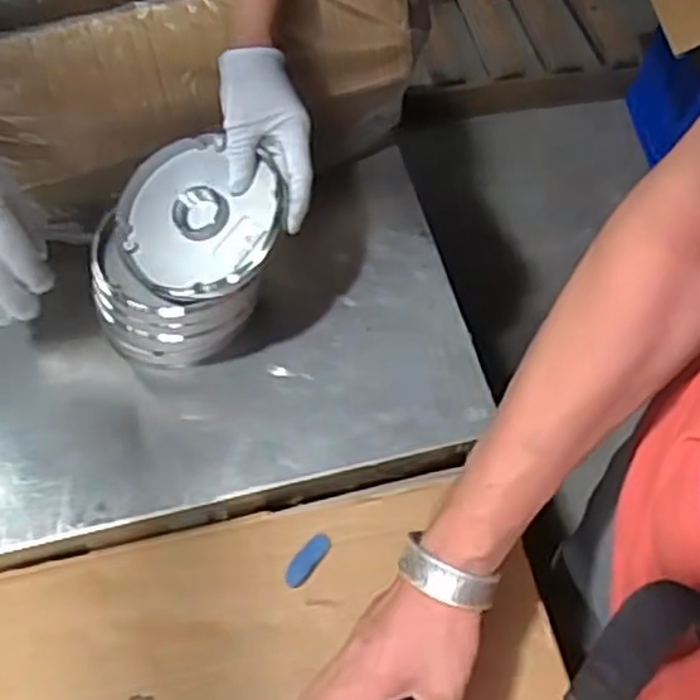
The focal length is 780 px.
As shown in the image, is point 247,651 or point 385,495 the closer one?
point 247,651

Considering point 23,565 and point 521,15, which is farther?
point 521,15

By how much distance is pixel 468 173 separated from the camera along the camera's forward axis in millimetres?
1577

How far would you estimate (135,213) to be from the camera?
64.5cm

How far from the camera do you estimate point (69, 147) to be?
0.657 meters

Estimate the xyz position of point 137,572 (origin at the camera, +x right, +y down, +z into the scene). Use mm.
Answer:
(-157, 162, 636)

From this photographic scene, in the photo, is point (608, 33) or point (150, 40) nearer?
point (150, 40)

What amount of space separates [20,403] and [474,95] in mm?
1260

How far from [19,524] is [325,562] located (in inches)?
8.98

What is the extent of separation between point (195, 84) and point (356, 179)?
228 mm

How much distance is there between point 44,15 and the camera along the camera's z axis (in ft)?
2.444

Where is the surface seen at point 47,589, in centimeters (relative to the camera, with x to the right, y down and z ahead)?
(-22.0, 17.1, 63.0)

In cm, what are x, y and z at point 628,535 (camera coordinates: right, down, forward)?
(16.9, 11.0, 48.0)

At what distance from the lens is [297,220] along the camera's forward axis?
2.032 ft

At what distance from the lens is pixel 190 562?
0.642 meters

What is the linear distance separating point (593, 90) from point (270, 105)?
1.314 meters

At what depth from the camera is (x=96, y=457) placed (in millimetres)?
657

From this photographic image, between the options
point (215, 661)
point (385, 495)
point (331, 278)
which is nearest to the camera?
point (215, 661)

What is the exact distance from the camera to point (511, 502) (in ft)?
1.510

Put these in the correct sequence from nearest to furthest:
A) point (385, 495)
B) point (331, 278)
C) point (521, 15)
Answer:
point (385, 495), point (331, 278), point (521, 15)

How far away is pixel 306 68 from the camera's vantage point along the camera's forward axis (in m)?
0.700

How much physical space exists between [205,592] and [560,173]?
1.238 meters

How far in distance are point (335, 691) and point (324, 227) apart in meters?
0.438
